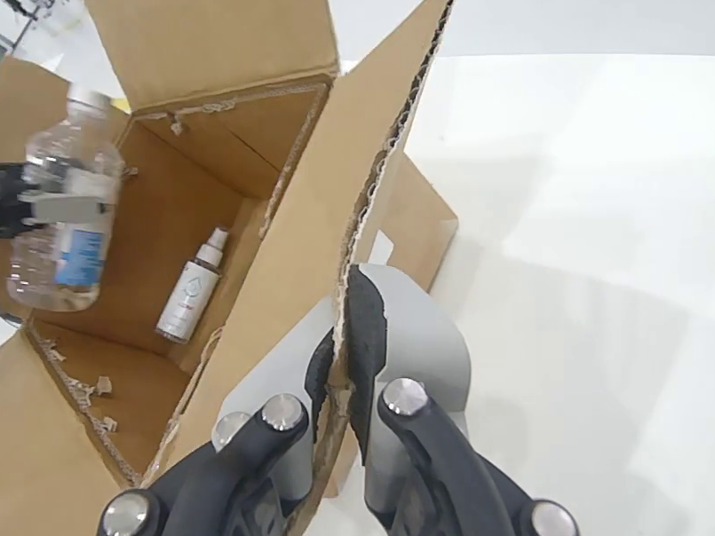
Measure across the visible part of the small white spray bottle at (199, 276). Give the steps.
Physical size ≈ 12.8 cm
Opposite edges: (168, 339), (223, 230)
Size in the image = √((223 - 168)² + (339 - 230)²) = 122 px
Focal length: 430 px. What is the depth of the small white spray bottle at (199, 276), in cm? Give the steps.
Distance = focal length · physical size / size in the image = 430 · 12.8 / 122 = 45.1 cm
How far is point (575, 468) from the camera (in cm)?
23.3
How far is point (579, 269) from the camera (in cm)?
26.5
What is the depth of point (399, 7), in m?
1.501
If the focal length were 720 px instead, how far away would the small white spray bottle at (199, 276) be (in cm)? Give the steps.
Distance = focal length · physical size / size in the image = 720 · 12.8 / 122 = 75.5 cm
